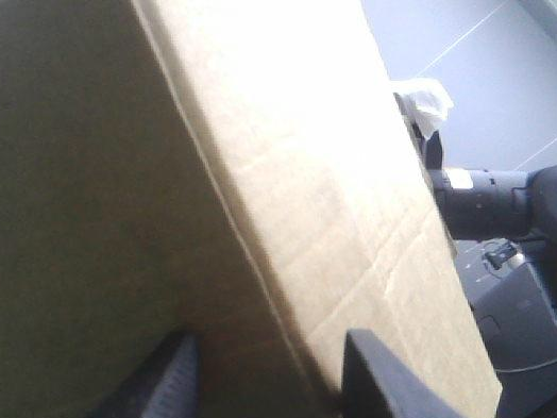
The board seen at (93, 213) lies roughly five centimetres from the fingertips.
